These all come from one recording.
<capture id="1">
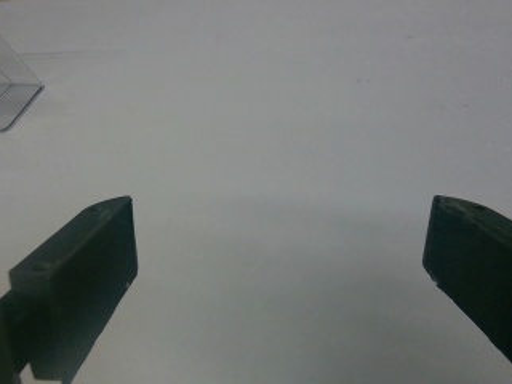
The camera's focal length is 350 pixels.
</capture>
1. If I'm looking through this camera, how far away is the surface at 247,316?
I'd say 15.8 cm.
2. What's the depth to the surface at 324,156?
Approximately 20.1 cm.
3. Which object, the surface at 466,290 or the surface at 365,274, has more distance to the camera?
the surface at 365,274
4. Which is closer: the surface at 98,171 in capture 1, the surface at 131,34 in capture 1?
Going with the surface at 98,171 in capture 1.
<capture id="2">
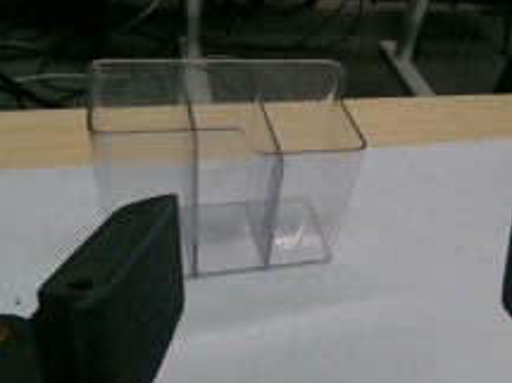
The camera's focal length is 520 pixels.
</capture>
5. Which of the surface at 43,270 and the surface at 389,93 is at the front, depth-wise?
It looks like the surface at 43,270 is nearer.
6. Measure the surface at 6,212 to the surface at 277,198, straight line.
Around 16.7 cm, point to point.
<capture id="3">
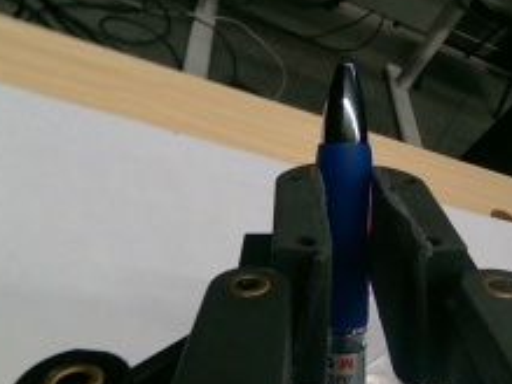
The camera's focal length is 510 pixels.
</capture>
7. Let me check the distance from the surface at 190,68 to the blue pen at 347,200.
I'd say 135.1 cm.
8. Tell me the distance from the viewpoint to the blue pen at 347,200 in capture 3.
10.2 cm or so.
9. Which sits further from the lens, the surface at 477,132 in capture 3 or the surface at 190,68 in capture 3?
The surface at 477,132 in capture 3, by depth.
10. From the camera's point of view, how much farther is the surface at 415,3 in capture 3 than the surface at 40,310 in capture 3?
Depth difference is 127.0 cm.
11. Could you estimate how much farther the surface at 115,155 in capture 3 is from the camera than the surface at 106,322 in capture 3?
About 7.2 cm further away.
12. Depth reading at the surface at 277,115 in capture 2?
30.1 cm from the camera.
